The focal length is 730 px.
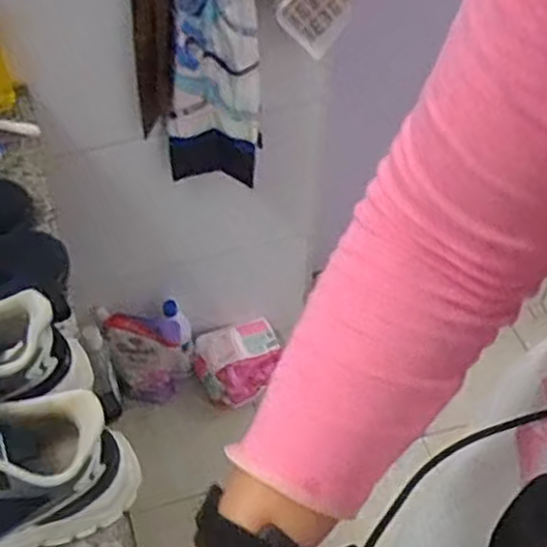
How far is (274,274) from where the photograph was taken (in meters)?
1.53

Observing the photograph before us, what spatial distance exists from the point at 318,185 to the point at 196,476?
68.8 cm

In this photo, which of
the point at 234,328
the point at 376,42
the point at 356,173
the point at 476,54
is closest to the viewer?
the point at 476,54

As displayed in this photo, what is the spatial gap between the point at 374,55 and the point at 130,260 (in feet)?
1.80

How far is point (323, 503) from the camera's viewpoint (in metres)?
0.34

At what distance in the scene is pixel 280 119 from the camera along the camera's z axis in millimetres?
1181

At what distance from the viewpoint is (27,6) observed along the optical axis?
971 millimetres

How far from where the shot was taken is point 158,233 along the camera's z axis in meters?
1.33

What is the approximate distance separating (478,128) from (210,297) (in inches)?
50.34

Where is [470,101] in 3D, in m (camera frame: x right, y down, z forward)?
(0.071, -0.062, 0.287)

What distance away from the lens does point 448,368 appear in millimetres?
362

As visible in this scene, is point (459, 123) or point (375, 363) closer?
point (459, 123)

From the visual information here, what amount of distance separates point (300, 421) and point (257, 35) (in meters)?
0.79

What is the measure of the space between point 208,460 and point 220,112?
0.80m

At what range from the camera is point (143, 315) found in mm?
1500

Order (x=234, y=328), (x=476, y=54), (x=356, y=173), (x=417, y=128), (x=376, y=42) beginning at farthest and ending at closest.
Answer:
1. (x=234, y=328)
2. (x=356, y=173)
3. (x=376, y=42)
4. (x=417, y=128)
5. (x=476, y=54)

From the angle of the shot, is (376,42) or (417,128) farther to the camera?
(376,42)

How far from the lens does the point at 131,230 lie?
4.271 ft

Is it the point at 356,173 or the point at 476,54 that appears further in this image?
the point at 356,173

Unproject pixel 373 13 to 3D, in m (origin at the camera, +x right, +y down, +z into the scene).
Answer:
(0.140, -0.370, 1.130)

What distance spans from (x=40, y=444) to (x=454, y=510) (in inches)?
13.81

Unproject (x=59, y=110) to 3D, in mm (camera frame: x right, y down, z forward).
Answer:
(-319, -240, 1092)

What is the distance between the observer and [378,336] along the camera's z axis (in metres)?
0.35
